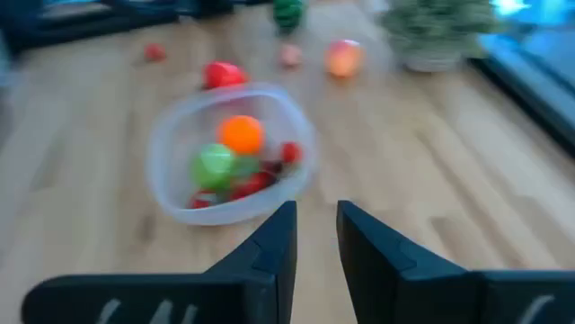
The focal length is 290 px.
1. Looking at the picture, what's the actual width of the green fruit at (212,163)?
4.4cm.
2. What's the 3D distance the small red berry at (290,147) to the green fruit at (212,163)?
9.0cm.
